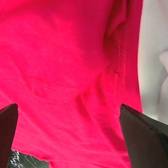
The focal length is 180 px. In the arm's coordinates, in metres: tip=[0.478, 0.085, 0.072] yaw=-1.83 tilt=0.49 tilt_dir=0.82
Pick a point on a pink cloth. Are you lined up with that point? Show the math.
Pink cloth: at (36, 42)
Going straight down, the gripper lands at: (85, 81)
Error right in the picture: about -0.053 m
Error up in the picture: about 0.032 m
Picture right, in the arm's axes = (cos(yaw), sin(yaw)) = (cos(-1.83), sin(-1.83)) = (-0.256, -0.967)
Picture up, in the arm's axes = (-sin(yaw), cos(yaw)) = (0.967, -0.256)
Move = error right * picture right + error up * picture up = -0.053 * (-0.256, -0.967) + 0.032 * (0.967, -0.256) = (0.045, 0.043) m
Goal = tip + move = (0.478, 0.085) + (0.045, 0.043) = (0.523, 0.128) m
Length of the move = sqrt(0.045^2 + 0.043^2) = 0.062 m
Lined up (within 0.02 m)? 0.062 >= 0.02, so no
